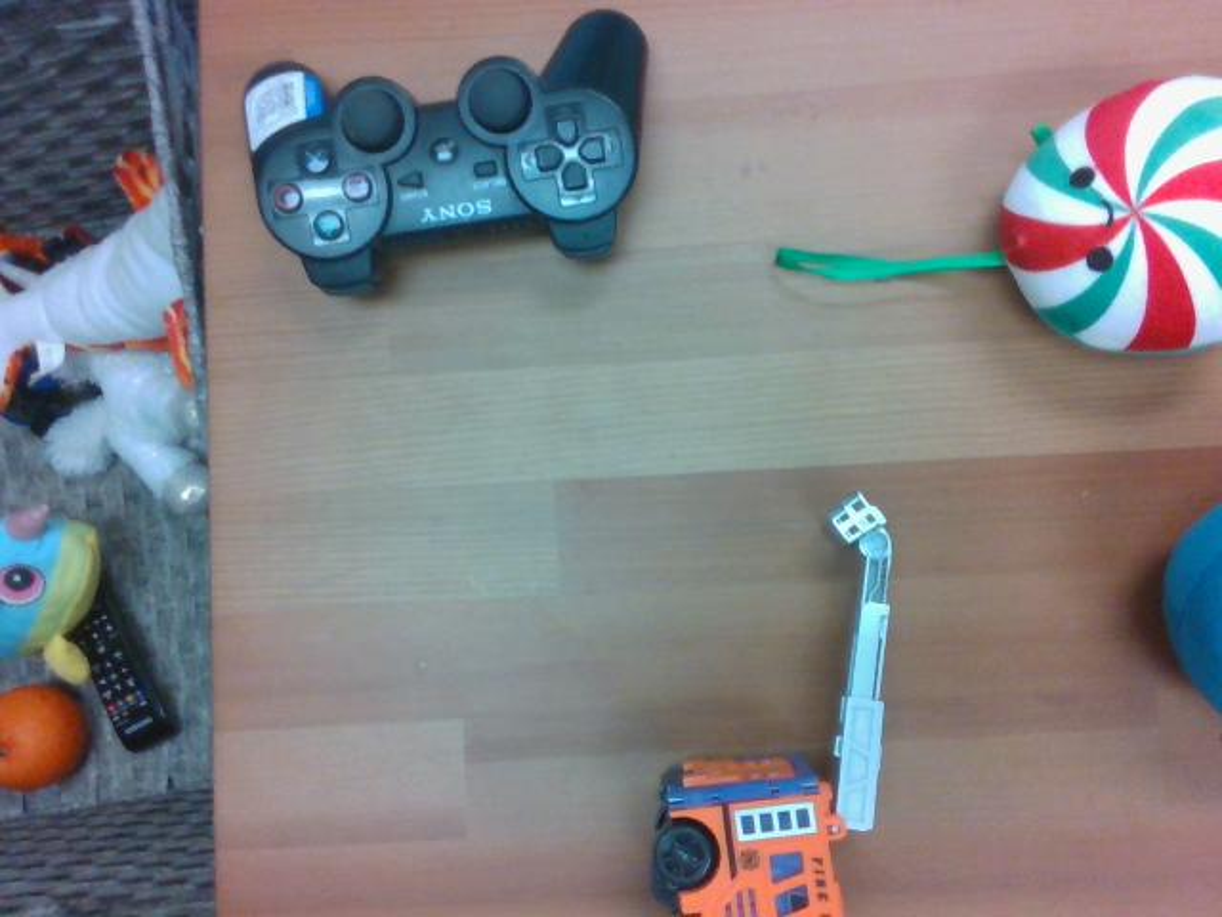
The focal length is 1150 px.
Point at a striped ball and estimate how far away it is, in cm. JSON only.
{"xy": [1117, 216], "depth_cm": 40.7}
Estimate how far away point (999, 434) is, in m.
0.470
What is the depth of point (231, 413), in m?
0.478
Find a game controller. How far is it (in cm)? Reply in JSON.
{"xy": [451, 159], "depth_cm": 43.4}
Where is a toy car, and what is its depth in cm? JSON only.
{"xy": [749, 858], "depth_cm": 40.1}
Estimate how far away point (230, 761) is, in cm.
46.5
